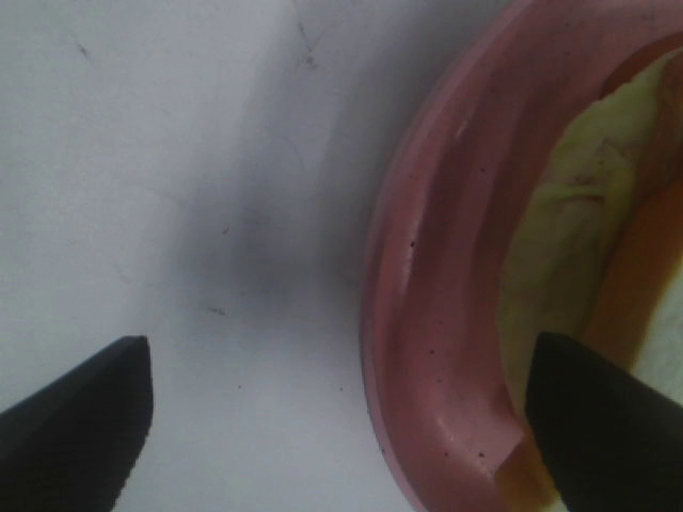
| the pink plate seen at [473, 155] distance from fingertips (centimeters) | 7.9 |
